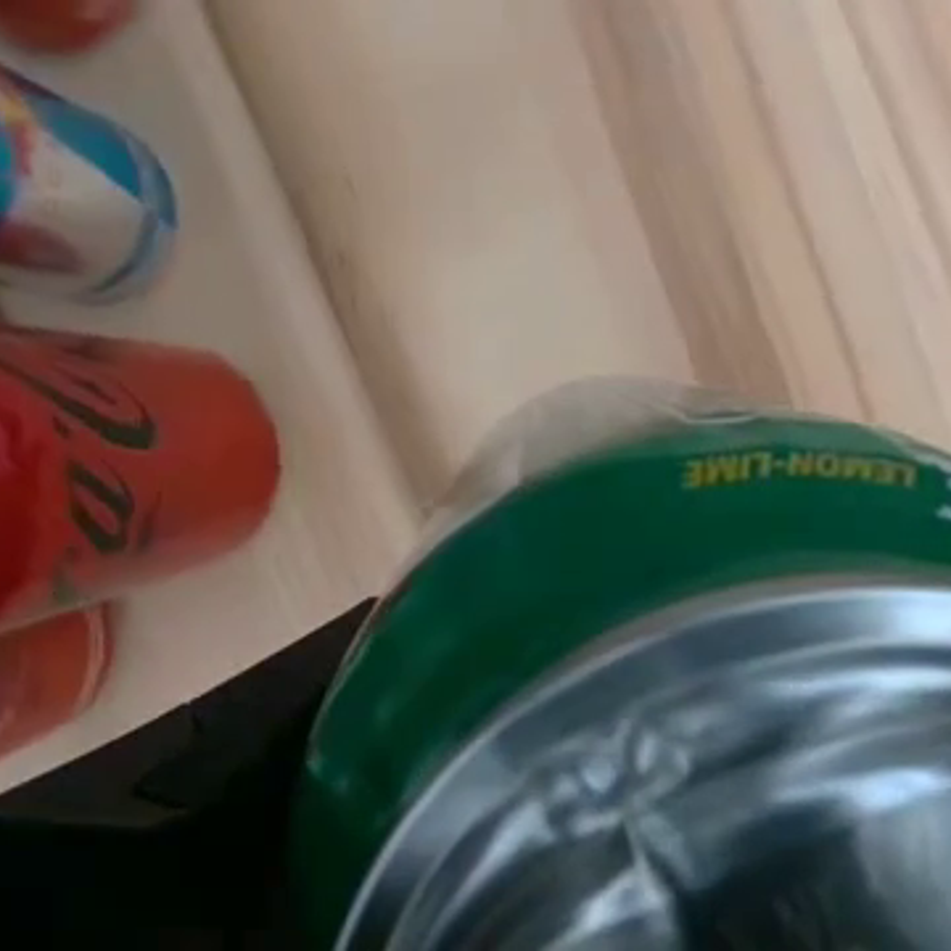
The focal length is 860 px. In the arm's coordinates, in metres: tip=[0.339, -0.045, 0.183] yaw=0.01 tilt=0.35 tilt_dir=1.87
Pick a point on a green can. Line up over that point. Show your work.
Green can: pixel (659, 497)
Going straight down, the gripper lands at: (679, 625)
Gap right in the picture ≈ -0.002 m
Gap up in the picture ≈ 0.018 m
Picture right, in the arm's axes = (cos(yaw), sin(yaw)) = (cos(0.01), sin(0.01)) = (1.000, 0.010)
Picture up, in the arm's axes = (-sin(yaw), cos(yaw)) = (-0.010, 1.000)
Move = gap right × picture right + gap up × picture up = -0.002 × (1.000, 0.010) + 0.018 × (-0.010, 1.000) = (-0.002, 0.018) m
New position = tip + move = (0.339, -0.045) + (-0.002, 0.018) = (0.337, -0.027) m
Distance to move = √((-0.002)² + 0.018²) = 0.018 m
Lined up before moving (within 0.02 m)? 0.018 < 0.02, so yes
